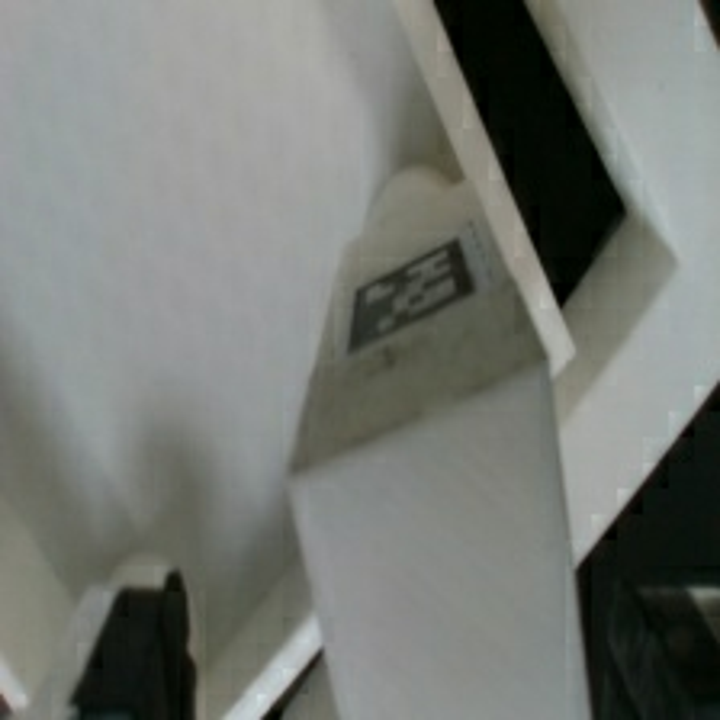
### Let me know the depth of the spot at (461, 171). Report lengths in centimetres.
Roughly 13.9 centimetres.

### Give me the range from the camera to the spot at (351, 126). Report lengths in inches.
Roughly 5.5 inches.

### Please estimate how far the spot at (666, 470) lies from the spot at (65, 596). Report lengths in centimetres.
Roughly 19.9 centimetres.

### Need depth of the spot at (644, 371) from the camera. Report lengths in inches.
Roughly 4.8 inches.

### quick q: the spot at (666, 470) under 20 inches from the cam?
Yes.

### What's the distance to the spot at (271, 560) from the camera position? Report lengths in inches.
Roughly 6.7 inches.

